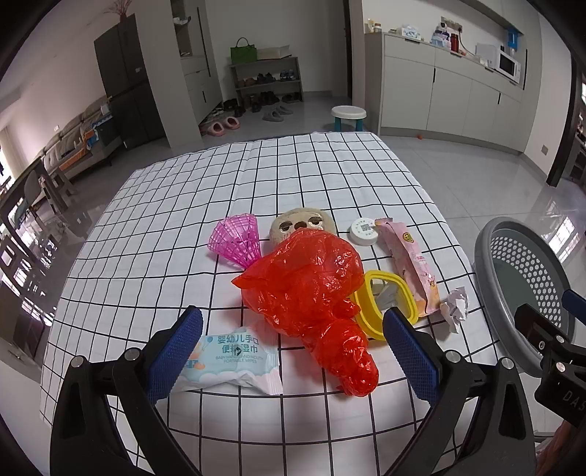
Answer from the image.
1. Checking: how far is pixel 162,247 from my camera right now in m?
0.3
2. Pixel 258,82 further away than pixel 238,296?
Yes.
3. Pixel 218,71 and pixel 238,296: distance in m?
3.1
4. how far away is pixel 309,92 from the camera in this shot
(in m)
2.4
